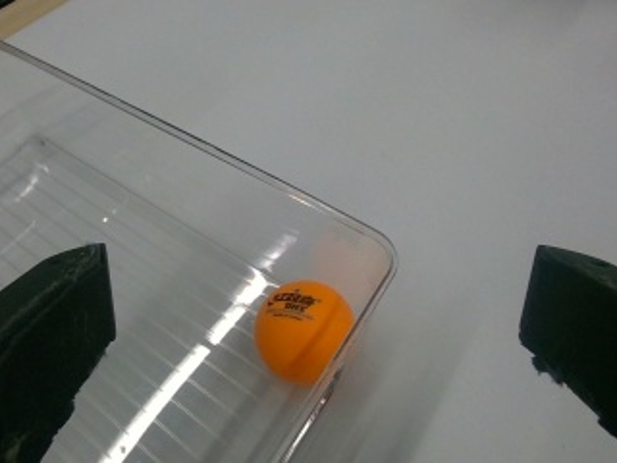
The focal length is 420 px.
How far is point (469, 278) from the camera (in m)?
0.208
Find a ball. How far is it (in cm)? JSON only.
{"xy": [303, 326], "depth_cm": 14.7}
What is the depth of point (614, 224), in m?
0.218
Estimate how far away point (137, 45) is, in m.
0.338
